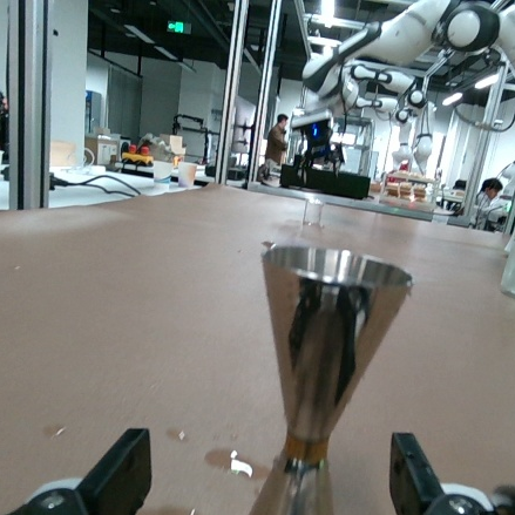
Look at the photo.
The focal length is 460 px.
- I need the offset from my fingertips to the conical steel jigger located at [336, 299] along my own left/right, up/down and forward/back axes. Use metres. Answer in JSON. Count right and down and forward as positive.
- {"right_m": 0.020, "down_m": -0.062, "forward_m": -0.036}
